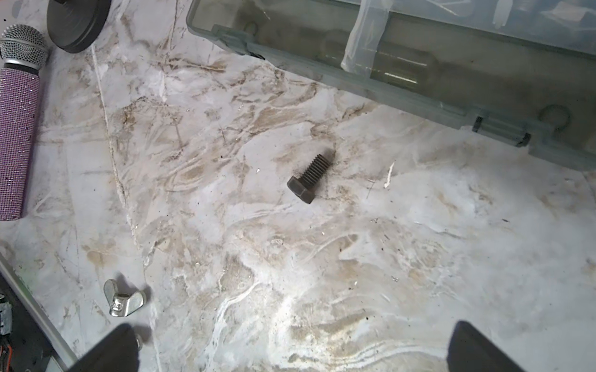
real distance the surface at (426, 85) to the surface at (348, 244):
11.9 cm.
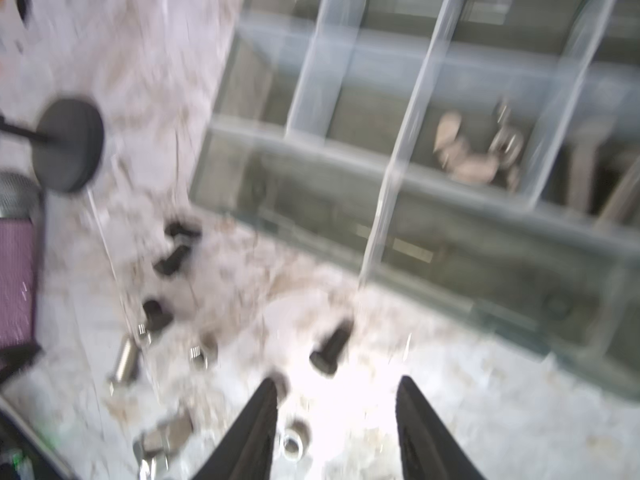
real distance the surface at (437, 205) to the surface at (488, 381):
11.9 cm.
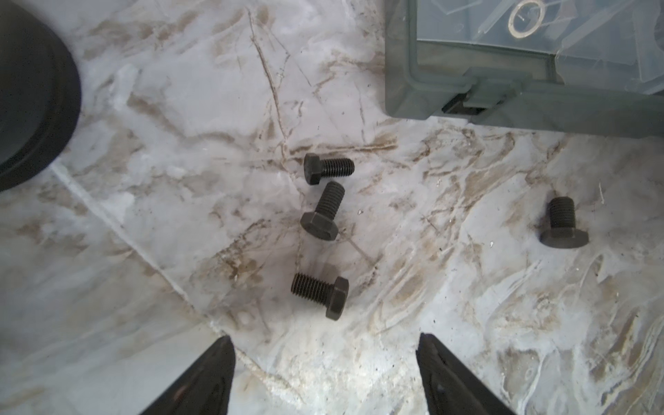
real distance the surface at (453, 127) to the surface at (343, 200):
10.2 cm.
